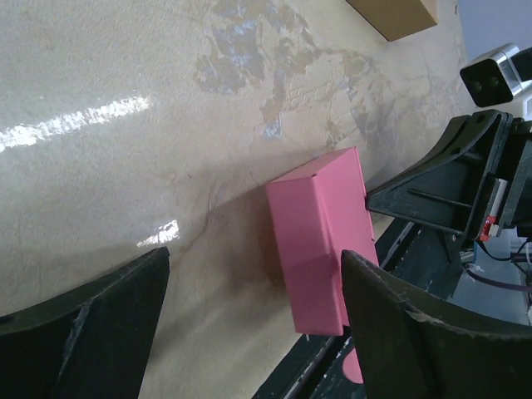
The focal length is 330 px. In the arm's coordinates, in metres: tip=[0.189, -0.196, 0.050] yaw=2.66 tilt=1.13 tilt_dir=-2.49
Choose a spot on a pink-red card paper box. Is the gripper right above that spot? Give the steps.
Pink-red card paper box: pixel (322, 219)
Spot straight below the gripper: (202, 252)
Offset right in the picture ≈ 0.029 m
Offset up in the picture ≈ 0.016 m
Picture right, in the arm's axes = (cos(yaw), sin(yaw)) = (cos(2.66), sin(2.66)) = (-0.886, 0.463)
Picture up, in the arm's axes = (-sin(yaw), cos(yaw)) = (-0.463, -0.886)
Move = offset right × picture right + offset up × picture up = 0.029 × (-0.886, 0.463) + 0.016 × (-0.463, -0.886) = (-0.033, -0.001) m
New position = tip + move = (0.189, -0.196) + (-0.033, -0.001) = (0.156, -0.197) m
Length of the move = √((-0.033)² + (-0.001)²) = 0.033 m
Lined up (within 0.02 m)? 0.033 ≥ 0.02, so no
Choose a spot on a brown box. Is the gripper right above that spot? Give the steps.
Brown box: pixel (397, 18)
Spot straight below the gripper: (202, 252)
Offset right in the picture ≈ 0.196 m
Offset up in the picture ≈ 0.227 m
Picture right, in the arm's axes = (cos(yaw), sin(yaw)) = (cos(2.66), sin(2.66)) = (-0.886, 0.463)
Picture up, in the arm's axes = (-sin(yaw), cos(yaw)) = (-0.463, -0.886)
Move = offset right × picture right + offset up × picture up = 0.196 × (-0.886, 0.463) + 0.227 × (-0.463, -0.886) = (-0.279, -0.110) m
New position = tip + move = (0.189, -0.196) + (-0.279, -0.110) = (-0.090, -0.306) m
Length of the move = √((-0.279)² + (-0.110)²) = 0.300 m
Lined up (within 0.02 m)? 0.300 ≥ 0.02, so no
